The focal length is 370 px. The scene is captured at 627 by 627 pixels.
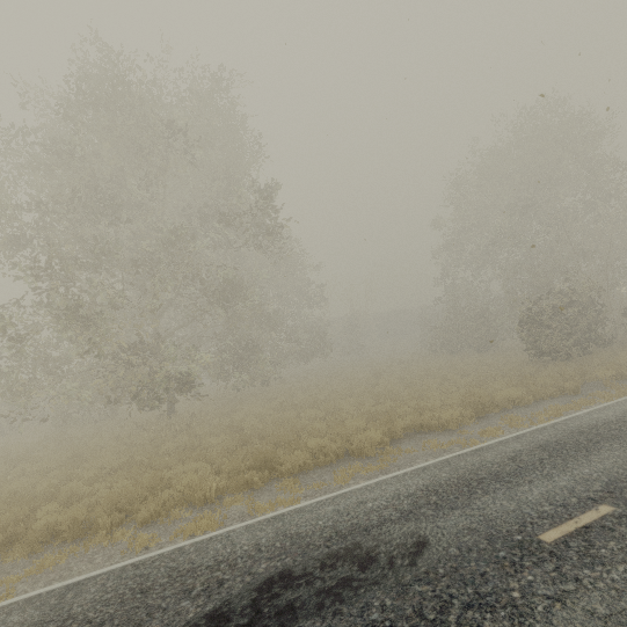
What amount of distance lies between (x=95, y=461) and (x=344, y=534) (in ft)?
34.8

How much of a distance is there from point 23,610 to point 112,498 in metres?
3.23

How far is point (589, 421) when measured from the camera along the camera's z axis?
1000 centimetres

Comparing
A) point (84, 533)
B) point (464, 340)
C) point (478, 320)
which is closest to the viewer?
point (84, 533)

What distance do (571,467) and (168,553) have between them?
7.73 meters

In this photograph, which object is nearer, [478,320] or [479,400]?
[479,400]

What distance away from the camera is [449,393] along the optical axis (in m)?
15.1

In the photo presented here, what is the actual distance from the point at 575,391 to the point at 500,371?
615cm

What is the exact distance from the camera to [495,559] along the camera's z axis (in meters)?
4.90

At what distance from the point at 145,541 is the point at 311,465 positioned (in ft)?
14.2

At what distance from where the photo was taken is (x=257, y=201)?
53.8 ft

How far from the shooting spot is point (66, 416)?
21.8 m

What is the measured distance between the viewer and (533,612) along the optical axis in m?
3.97

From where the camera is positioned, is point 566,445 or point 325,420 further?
point 325,420

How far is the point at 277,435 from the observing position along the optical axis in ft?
40.2

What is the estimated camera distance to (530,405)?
13228mm

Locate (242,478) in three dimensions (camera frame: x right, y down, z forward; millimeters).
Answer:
(-1765, 4115, 9182)

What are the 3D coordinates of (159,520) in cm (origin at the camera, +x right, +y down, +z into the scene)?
(-344, 463, 817)

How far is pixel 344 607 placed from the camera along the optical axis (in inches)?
174

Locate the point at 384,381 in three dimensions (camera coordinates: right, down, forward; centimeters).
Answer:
(401, 391, 2106)

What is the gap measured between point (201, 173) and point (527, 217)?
22969 mm

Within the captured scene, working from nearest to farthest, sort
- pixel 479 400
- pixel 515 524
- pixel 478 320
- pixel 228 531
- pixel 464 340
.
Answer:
pixel 515 524 < pixel 228 531 < pixel 479 400 < pixel 478 320 < pixel 464 340

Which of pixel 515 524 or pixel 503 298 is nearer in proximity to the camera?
pixel 515 524
